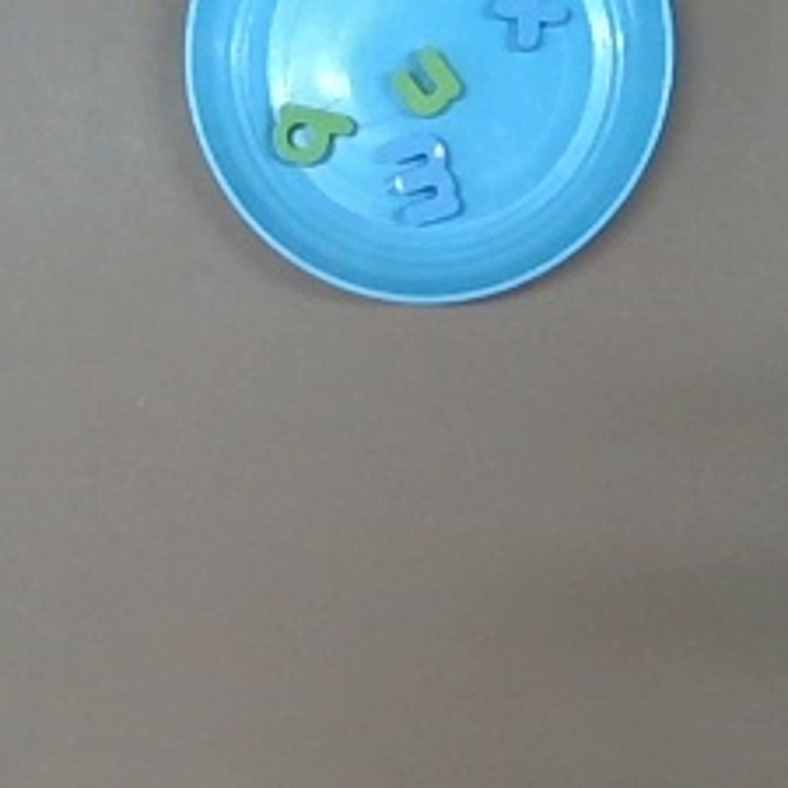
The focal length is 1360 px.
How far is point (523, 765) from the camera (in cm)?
63.3
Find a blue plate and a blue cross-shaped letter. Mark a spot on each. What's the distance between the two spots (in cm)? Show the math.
Blue plate: at (429, 50), depth ≈ 57.1 cm
Blue cross-shaped letter: at (530, 8), depth ≈ 56.6 cm
Gap across the image ≈ 4.5 cm
Depth gap = 57.1 - 56.6 = 0.5 cm
Distance = √(gap across the image² + depth gap²) = √(4.5² + 0.5²) = 4.5 cm
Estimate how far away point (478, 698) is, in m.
0.629
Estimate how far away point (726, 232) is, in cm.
58.6
